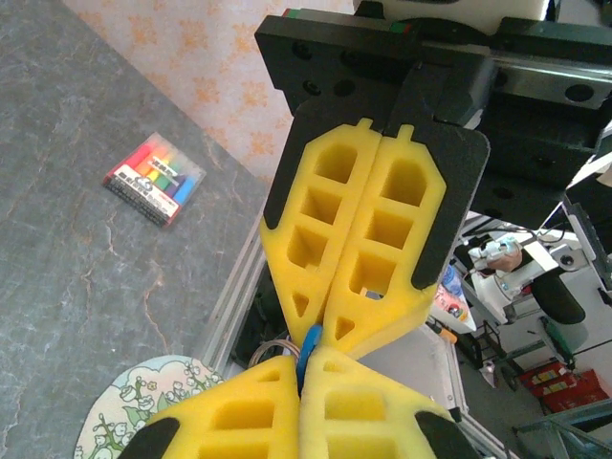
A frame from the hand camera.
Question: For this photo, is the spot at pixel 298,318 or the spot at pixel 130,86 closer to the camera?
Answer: the spot at pixel 298,318

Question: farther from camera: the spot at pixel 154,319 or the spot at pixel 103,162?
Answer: the spot at pixel 103,162

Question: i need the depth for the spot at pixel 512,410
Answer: 3.081 m

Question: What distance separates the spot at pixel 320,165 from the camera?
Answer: 0.105 m

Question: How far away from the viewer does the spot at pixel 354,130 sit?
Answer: 0.101 m

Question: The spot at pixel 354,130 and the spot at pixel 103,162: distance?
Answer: 0.470 m

